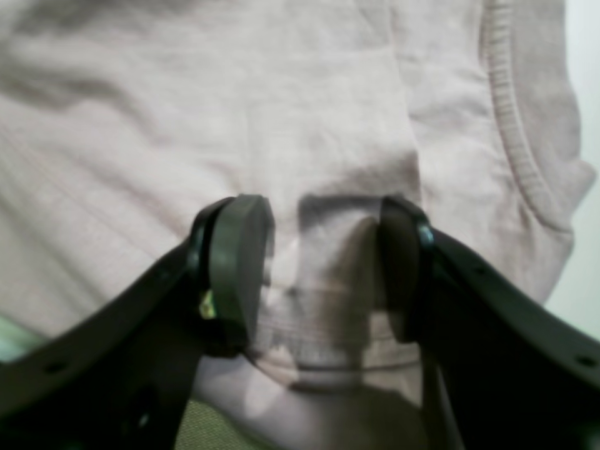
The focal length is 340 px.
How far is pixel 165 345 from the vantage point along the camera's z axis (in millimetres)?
75

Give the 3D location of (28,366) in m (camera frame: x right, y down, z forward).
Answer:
(-0.042, 0.022, 0.056)

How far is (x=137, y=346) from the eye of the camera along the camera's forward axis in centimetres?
6.6

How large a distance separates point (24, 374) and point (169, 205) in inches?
2.72

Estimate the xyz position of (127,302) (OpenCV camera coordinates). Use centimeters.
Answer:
(-3.5, 1.6, 7.2)

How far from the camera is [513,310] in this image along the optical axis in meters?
0.061

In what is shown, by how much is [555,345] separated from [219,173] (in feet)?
0.334

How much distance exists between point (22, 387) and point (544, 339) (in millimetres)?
79

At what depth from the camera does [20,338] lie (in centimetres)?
11.1

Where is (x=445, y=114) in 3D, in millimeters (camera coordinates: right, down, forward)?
(59, -45, 135)

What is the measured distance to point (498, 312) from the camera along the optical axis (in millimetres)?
61

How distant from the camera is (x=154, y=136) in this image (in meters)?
0.119

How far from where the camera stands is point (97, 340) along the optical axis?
0.201 ft

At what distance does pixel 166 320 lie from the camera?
7.4 cm

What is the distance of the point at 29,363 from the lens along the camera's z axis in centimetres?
5.6
